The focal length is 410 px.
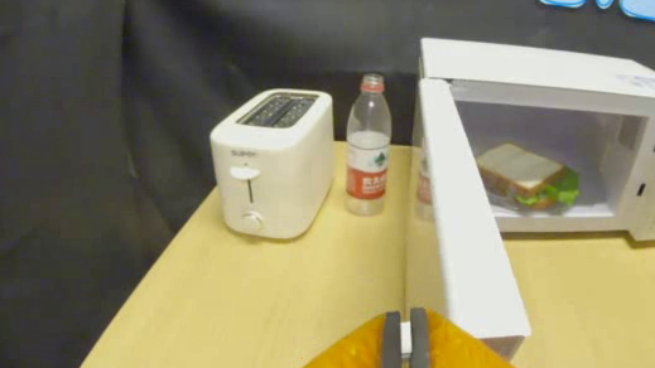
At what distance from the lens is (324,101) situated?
63.2 cm

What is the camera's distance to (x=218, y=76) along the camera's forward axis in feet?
2.708

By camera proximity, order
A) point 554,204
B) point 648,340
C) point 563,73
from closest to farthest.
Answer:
point 648,340 → point 563,73 → point 554,204

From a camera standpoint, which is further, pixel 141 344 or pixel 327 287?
pixel 327 287

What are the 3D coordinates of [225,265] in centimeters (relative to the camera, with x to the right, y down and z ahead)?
(-14.2, 12.8, 53.4)

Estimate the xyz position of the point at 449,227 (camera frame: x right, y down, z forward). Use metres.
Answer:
(0.058, 0.025, 0.188)

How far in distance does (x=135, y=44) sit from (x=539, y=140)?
2.849 ft

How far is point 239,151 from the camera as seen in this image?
0.501 m

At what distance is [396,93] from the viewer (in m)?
0.781

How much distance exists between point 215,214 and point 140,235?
0.476 metres

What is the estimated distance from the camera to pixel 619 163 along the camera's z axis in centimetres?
51.1

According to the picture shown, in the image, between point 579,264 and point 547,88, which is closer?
point 547,88

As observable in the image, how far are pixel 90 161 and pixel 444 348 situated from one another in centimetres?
88.2

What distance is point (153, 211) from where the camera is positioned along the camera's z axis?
1.034 m

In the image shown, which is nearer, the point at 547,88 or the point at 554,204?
the point at 547,88

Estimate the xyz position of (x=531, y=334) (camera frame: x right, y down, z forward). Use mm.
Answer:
(227, 211, 402)

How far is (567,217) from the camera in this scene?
548mm

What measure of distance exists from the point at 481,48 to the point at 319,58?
1.056 feet

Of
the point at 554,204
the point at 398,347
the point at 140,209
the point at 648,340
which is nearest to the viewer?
the point at 398,347

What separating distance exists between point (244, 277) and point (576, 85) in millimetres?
514

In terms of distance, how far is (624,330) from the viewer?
373mm

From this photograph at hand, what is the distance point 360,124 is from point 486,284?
454 mm

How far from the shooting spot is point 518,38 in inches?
27.69
